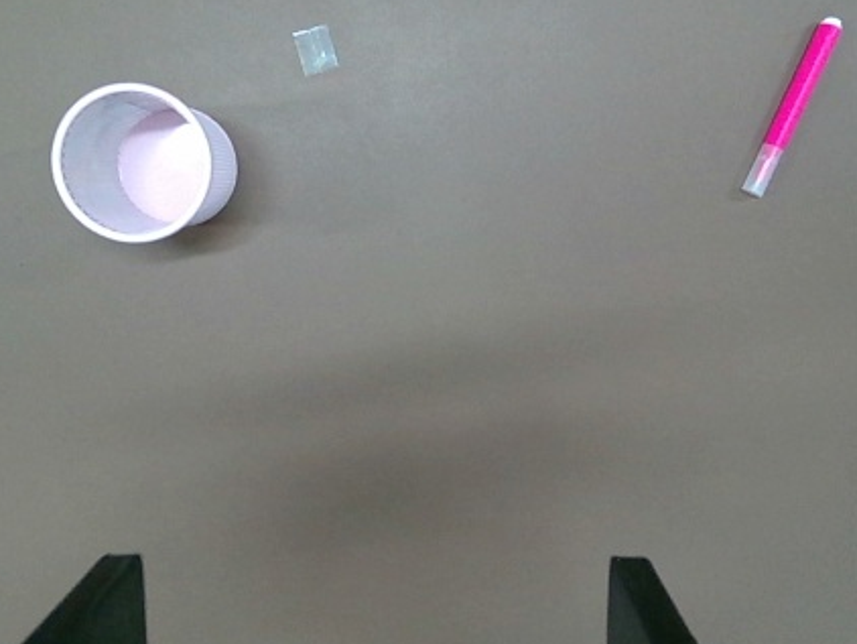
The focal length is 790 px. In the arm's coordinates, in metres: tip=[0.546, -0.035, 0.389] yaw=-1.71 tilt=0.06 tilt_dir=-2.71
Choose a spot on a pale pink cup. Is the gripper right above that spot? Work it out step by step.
Pale pink cup: at (141, 165)
Spot straight below the gripper: (397, 290)
Offset right in the picture ~ -0.169 m
Offset up in the picture ~ 0.090 m
Picture right, in the arm's axes = (cos(yaw), sin(yaw)) = (cos(-1.71), sin(-1.71)) = (-0.139, -0.990)
Picture up, in the arm's axes = (-sin(yaw), cos(yaw)) = (0.990, -0.139)
Move = offset right * picture right + offset up * picture up = -0.169 * (-0.139, -0.990) + 0.090 * (0.990, -0.139) = (0.113, 0.155) m
Target = tip + move = (0.546, -0.035) + (0.113, 0.155) = (0.659, 0.120) m
Length of the move = sqrt(0.113**2 + 0.155**2) = 0.192 m
Lined up (within 0.02 m)? 0.192 >= 0.02, so no
